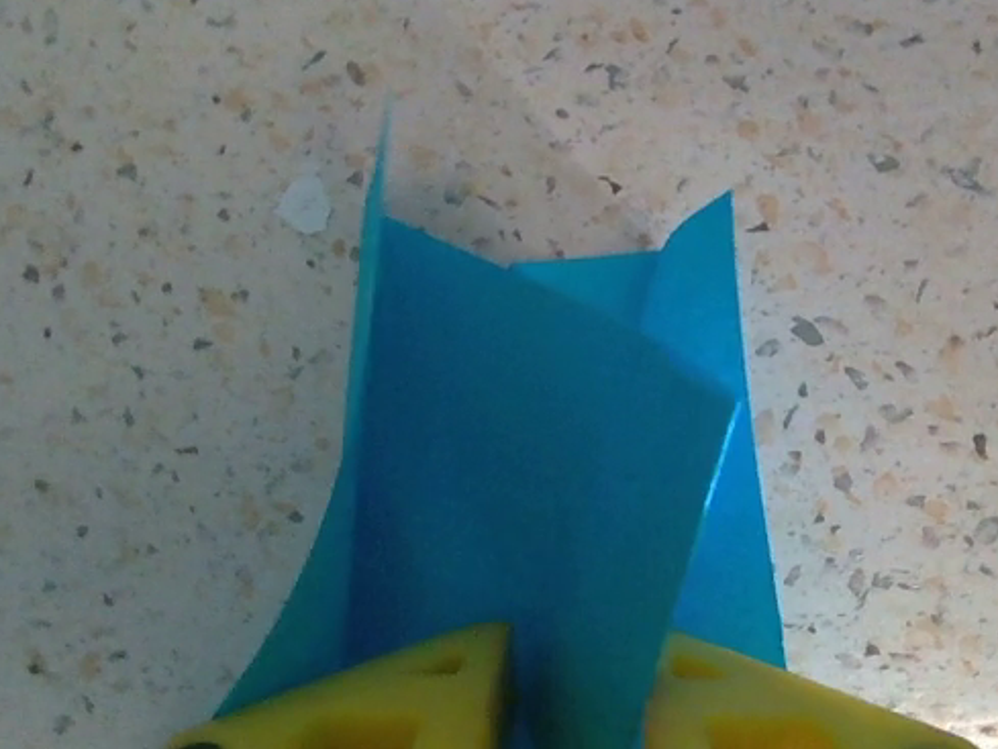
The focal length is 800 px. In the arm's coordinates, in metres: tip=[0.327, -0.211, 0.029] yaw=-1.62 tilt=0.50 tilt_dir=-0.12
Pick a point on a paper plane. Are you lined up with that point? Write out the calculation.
Paper plane: at (513, 480)
Where the gripper would land: (565, 668)
Gap right in the image ~ -0.006 m
Gap up in the image ~ 0.022 m
Image right, in the arm's axes = (cos(yaw), sin(yaw)) = (cos(-1.62), sin(-1.62)) = (-0.049, -0.999)
Image up, in the arm's axes = (-sin(yaw), cos(yaw)) = (0.999, -0.049)
Move = gap right * image right + gap up * image up = -0.006 * (-0.049, -0.999) + 0.022 * (0.999, -0.049) = (0.022, 0.005) m
New position = tip + move = (0.327, -0.211) + (0.022, 0.005) = (0.349, -0.206) m
Distance to move = sqrt(0.022**2 + 0.005**2) = 0.023 m
Lined up (within 0.02 m)? 0.023 >= 0.02, so no
